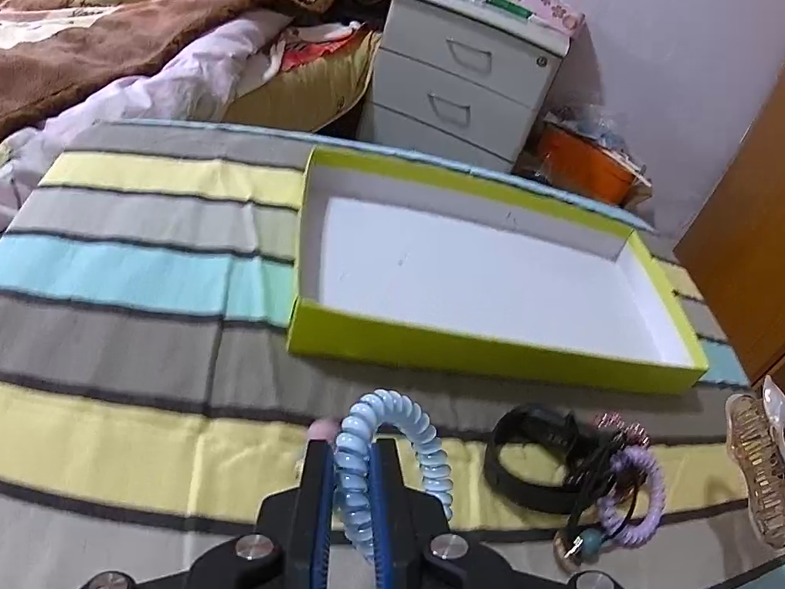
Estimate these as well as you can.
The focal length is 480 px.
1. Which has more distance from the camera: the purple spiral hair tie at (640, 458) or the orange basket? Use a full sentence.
Ranking the orange basket and the purple spiral hair tie at (640, 458) by depth, the farther comes out as the orange basket.
